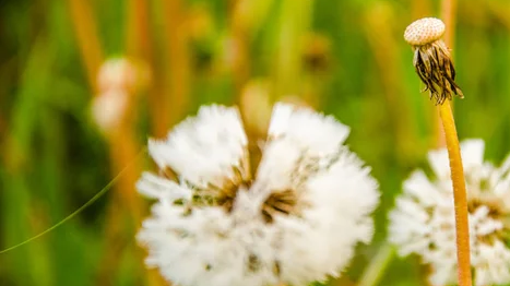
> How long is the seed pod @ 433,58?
~1.5 cm
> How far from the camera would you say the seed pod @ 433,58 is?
~20.2 cm
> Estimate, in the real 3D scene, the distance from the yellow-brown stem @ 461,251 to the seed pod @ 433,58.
~3.6 cm
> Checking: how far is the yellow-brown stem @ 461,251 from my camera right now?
~20.4 cm
